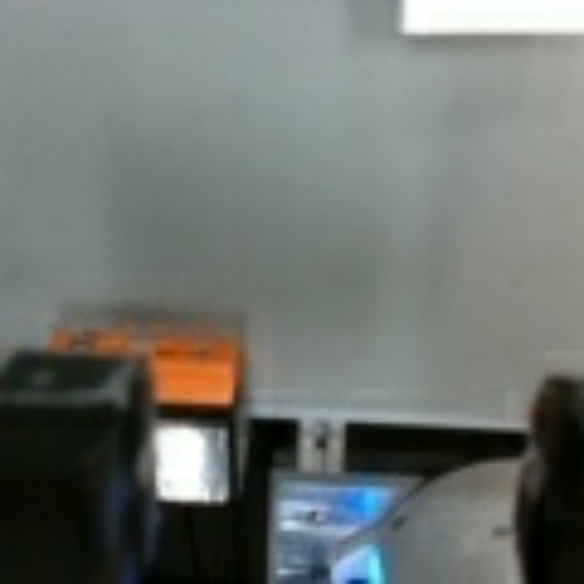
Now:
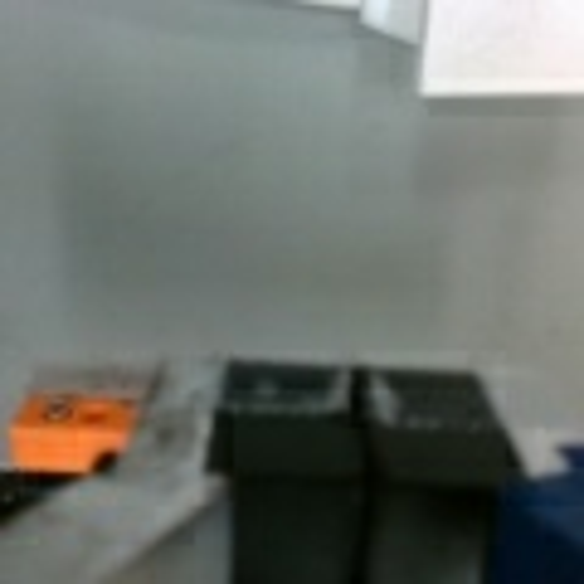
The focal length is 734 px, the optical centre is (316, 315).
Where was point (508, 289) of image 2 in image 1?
[486, 225]
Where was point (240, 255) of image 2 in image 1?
[245, 197]
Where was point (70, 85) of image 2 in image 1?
[93, 41]
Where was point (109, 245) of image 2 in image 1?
[127, 189]
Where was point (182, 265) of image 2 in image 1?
[193, 207]
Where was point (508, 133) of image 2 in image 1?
[482, 80]
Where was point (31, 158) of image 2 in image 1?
[58, 109]
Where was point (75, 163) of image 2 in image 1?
[97, 113]
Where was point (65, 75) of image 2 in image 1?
[89, 32]
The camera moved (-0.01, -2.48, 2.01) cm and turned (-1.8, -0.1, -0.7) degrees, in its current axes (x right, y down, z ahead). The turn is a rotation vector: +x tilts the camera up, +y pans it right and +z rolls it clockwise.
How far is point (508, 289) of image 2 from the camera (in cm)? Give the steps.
In image 1: (486, 225)
Lens distortion: small
With the camera's turn undone = (486, 225) rotated by (1.8, 0.1, 0.7) degrees = (489, 204)
Shift in y = 204 - 289 = -85 px
Pixels from centre = 204 - 315 = -111 px
Depth = (focal length * move down - pixels from centre * move ahead) / shift = (734 * (-2.48) - (-111) * 2.01) / (-85) = (-1820.32 - (-223.11)) / (-85) = -1597.21 / (-85) = 18.8 cm
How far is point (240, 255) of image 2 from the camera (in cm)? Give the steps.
In image 1: (245, 197)
Lens distortion: small
With the camera's turn undone = (245, 197) rotated by (1.8, 0.1, 0.7) degrees = (247, 172)
Shift in y = 172 - 255 = -83 px
Pixels from centre = 172 - 315 = -143 px
Depth = (focal length * move down - pixels from centre * move ahead) / shift = (734 * (-2.48) - (-143) * 2.01) / (-83) = (-1820.32 - (-287.43)) / (-83) = -1532.89 / (-83) = 18.5 cm
